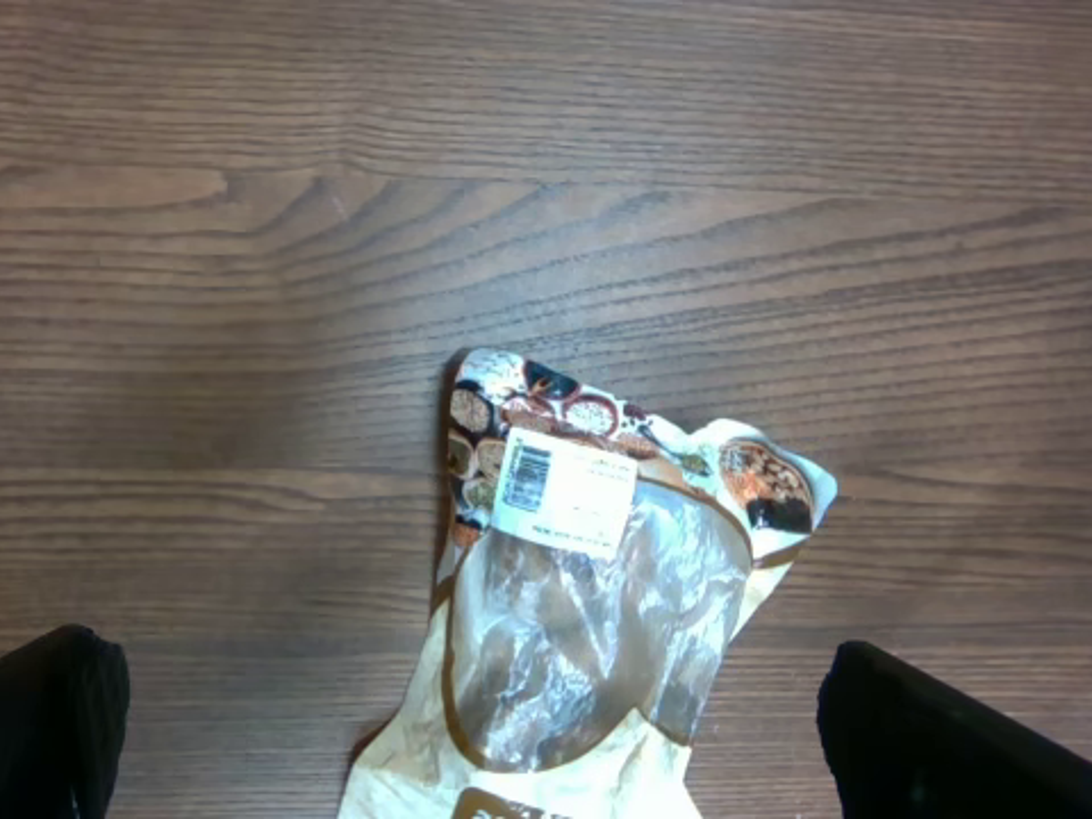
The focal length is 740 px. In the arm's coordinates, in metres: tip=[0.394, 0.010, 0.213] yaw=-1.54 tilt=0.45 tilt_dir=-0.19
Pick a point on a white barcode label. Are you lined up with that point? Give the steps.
White barcode label: pixel (567, 481)
Spot straight below the gripper: (413, 484)
Offset right in the image: about 0.055 m
Offset up in the image: about 0.006 m
Image right, in the arm's axes = (cos(yaw), sin(yaw)) = (cos(-1.54), sin(-1.54)) = (0.031, -1.000)
Image up, in the arm's axes = (-sin(yaw), cos(yaw)) = (1.000, 0.031)
Move = offset right * image right + offset up * image up = 0.055 * (0.031, -1.000) + 0.006 * (1.000, 0.031) = (0.008, -0.055) m
Goal = tip + move = (0.394, 0.010) + (0.008, -0.055) = (0.402, -0.045) m
Length of the move = sqrt(0.008^2 + (-0.055)^2) = 0.056 m
Lined up (within 0.02 m)? 0.056 >= 0.02, so no
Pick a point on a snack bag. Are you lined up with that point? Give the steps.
Snack bag: pixel (633, 524)
Spot straight below the gripper: (413, 484)
Offset right in the image: about 0.080 m
Offset up in the image: about -0.009 m
Image right, in the arm's axes = (cos(yaw), sin(yaw)) = (cos(-1.54), sin(-1.54)) = (0.031, -1.000)
Image up, in the arm's axes = (-sin(yaw), cos(yaw)) = (1.000, 0.031)
Move = offset right * image right + offset up * image up = 0.080 * (0.031, -1.000) + (-0.009) * (1.000, 0.031) = (-0.007, -0.080) m
Goal = tip + move = (0.394, 0.010) + (-0.007, -0.080) = (0.387, -0.070) m
Length of the move = sqrt((-0.007)^2 + (-0.080)^2) = 0.080 m
Lined up (within 0.02 m)? 0.080 >= 0.02, so no
